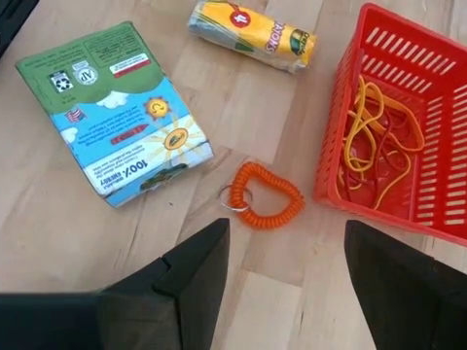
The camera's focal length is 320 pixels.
1. Is the strip of image to the left of the green-blue packet near (126, 107) narrower than the strip to its right?
Yes.
2. If a visual-servo error is the green-blue packet near (126, 107)'s pixel position minus the orange coil's, does the x part of that error point right or left?
Left.
3. Rotate this image 180 degrees: would the orange coil then appear lower than the green-blue packet near (126, 107)?
No.
